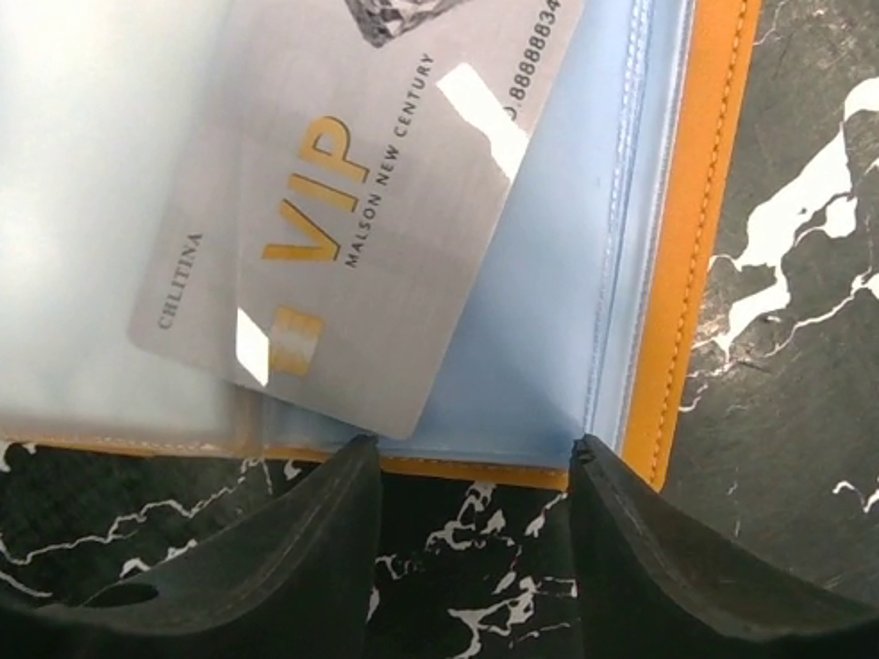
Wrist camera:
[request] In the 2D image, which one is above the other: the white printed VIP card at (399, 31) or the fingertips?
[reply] the white printed VIP card at (399, 31)
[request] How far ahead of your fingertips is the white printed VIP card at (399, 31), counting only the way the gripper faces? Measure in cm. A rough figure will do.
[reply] 4 centimetres
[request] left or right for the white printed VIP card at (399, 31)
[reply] left
